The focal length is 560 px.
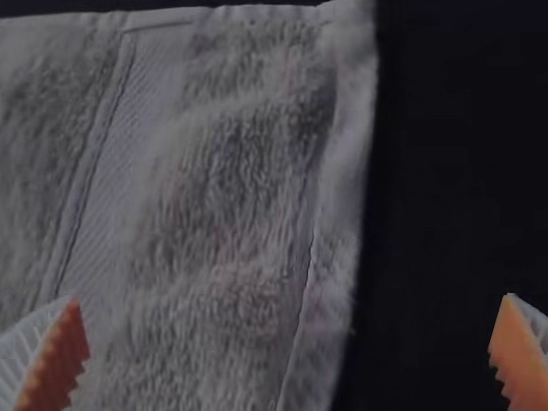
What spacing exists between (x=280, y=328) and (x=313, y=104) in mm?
66

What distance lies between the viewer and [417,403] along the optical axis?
0.430 feet

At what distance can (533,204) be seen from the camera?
14.5 cm

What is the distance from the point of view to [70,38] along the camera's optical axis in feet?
0.634

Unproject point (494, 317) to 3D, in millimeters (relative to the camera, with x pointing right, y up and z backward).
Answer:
(58, -29, -136)

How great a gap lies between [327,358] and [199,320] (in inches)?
1.40

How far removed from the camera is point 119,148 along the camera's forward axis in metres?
0.170

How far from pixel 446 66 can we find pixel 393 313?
80 mm

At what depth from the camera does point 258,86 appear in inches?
6.64

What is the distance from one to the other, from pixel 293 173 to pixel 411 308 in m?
0.049

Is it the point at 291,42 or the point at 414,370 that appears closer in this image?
the point at 414,370

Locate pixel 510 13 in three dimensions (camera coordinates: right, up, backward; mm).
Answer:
(83, 69, -171)

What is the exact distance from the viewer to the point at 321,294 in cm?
14.4

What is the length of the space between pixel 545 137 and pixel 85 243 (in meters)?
0.144

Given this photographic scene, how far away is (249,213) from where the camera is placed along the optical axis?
15.4cm

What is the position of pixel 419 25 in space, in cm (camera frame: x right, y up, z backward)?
(4.8, 6.1, -17.3)

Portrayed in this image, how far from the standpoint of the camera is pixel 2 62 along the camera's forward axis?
0.196 meters

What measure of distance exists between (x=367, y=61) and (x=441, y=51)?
2.6 cm

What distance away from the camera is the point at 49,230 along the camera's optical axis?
16.4 cm
